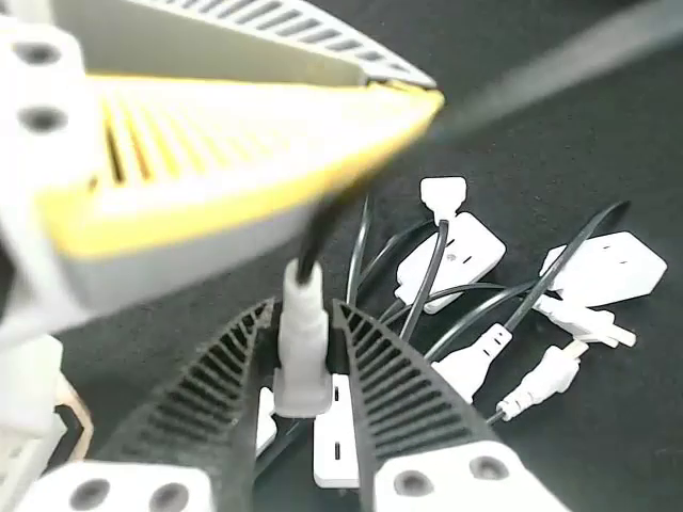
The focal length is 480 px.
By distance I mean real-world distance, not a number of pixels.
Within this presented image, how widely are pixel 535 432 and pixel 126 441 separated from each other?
188 millimetres

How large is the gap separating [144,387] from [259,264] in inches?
3.16

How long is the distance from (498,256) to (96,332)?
0.655 ft

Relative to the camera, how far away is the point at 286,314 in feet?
0.379

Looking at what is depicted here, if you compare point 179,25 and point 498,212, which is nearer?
point 179,25

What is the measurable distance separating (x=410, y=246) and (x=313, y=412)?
5.83 inches

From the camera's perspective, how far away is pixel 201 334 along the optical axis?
9.33 inches

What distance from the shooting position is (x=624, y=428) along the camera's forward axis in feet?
0.709

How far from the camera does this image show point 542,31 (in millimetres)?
346

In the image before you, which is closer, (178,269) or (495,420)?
(178,269)

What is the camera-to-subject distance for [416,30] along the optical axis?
0.347 meters

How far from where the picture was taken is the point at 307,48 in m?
0.088

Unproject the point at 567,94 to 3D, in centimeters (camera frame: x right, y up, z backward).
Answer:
(15.1, 10.1, -31.7)

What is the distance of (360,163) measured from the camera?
76 millimetres

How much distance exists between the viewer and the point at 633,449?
0.695ft

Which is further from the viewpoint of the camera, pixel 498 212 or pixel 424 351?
pixel 498 212

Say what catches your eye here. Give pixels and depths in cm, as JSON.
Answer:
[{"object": "white two-prong plug", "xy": [301, 357], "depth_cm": 11.9}]

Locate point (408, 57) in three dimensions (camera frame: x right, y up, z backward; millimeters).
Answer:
(50, 132, -333)
